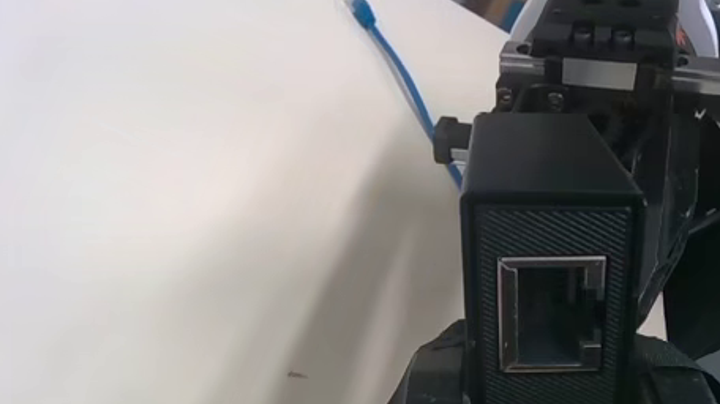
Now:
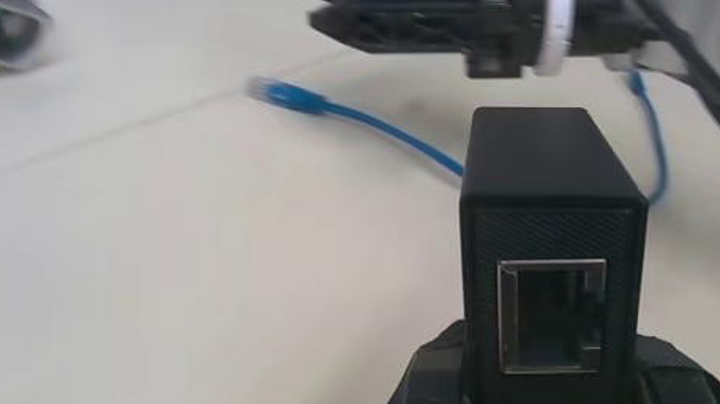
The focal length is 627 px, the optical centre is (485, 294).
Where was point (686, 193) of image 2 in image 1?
hidden
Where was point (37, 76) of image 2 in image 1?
out of view
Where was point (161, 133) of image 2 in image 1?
out of view
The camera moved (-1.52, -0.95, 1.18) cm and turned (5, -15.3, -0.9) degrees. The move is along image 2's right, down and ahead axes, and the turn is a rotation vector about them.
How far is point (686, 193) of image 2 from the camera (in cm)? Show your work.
Match in image 1: hidden, so can't triangulate
Depth ≈ 39.3 cm
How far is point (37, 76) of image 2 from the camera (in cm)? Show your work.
Match in image 1: out of view, so can't triangulate
Depth ≈ 26.8 cm
